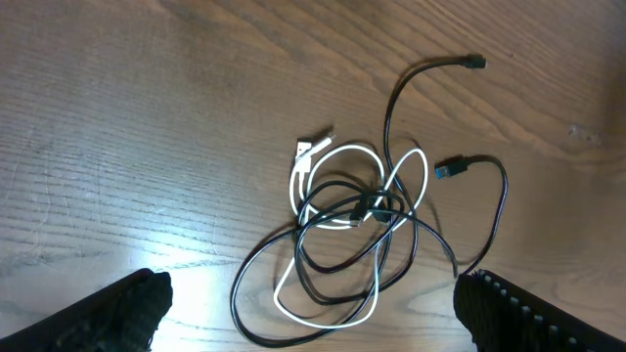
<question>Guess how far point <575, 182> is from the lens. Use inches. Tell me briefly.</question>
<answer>Maybe 17.8 in.</answer>
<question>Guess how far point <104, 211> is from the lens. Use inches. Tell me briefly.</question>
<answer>Maybe 9.2 in.</answer>
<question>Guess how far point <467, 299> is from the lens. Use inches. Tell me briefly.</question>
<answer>Maybe 3.5 in.</answer>
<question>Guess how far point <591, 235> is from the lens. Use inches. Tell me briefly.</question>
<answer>Maybe 20.2 in.</answer>
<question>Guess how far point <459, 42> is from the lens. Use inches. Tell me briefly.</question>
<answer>Maybe 12.1 in.</answer>
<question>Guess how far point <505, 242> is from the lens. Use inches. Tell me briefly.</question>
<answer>Maybe 16.9 in.</answer>
